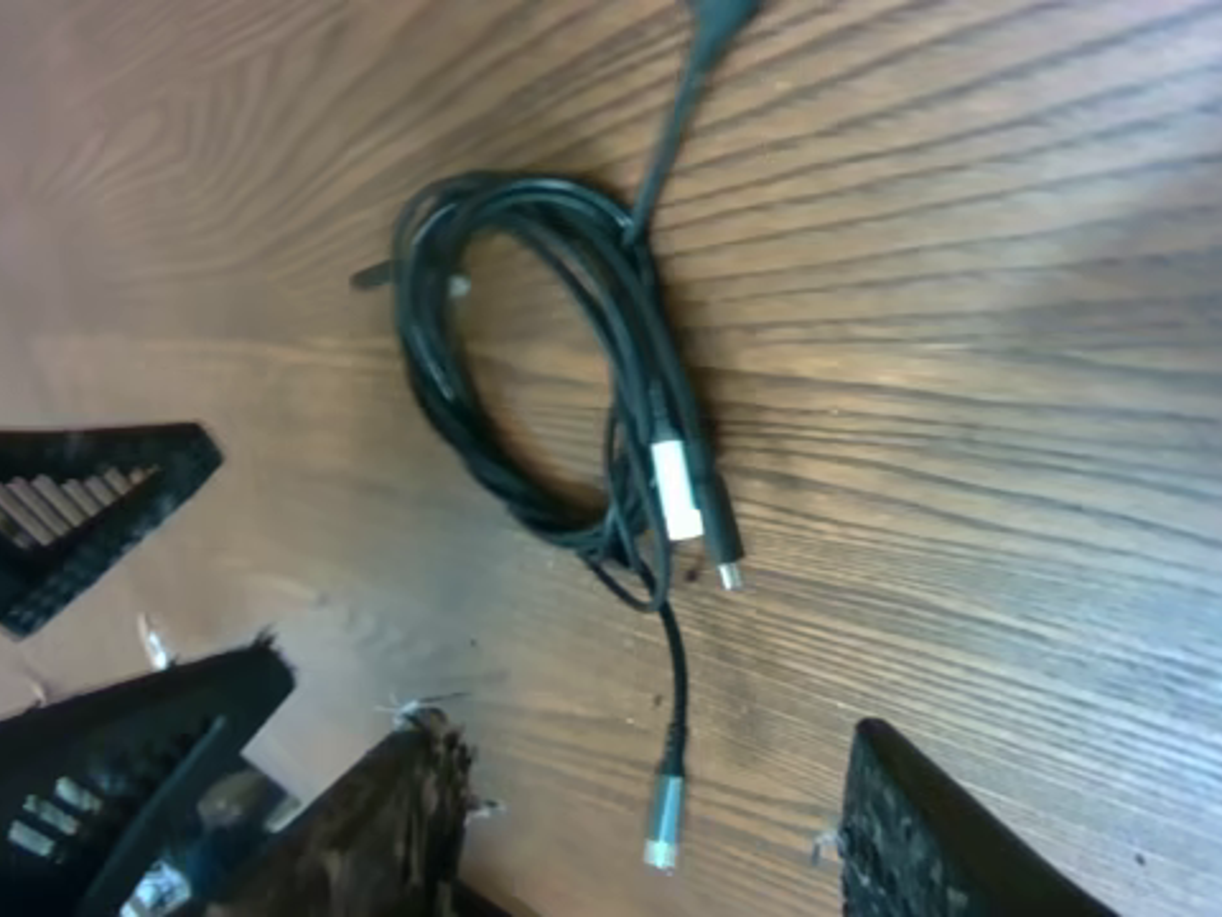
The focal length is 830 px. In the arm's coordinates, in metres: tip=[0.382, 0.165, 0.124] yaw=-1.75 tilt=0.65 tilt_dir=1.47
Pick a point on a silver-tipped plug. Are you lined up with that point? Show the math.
Silver-tipped plug: pixel (670, 785)
Spot straight below the gripper: (1023, 398)
Error right in the picture ≈ -0.086 m
Error up in the picture ≈ -0.170 m
Picture right, in the arm's axes = (cos(yaw), sin(yaw)) = (cos(-1.75), sin(-1.75)) = (-0.178, -0.984)
Picture up, in the arm's axes = (-sin(yaw), cos(yaw)) = (0.984, -0.178)
Move = error right × picture right + error up × picture up = -0.086 × (-0.178, -0.984) + (-0.170) × (0.984, -0.178) = (-0.152, 0.115) m
Target = tip + move = (0.382, 0.165) + (-0.152, 0.115) = (0.230, 0.280) m
Length of the move = √((-0.152)² + 0.115²) = 0.191 m
Lined up (within 0.02 m)? 0.191 ≥ 0.02, so no
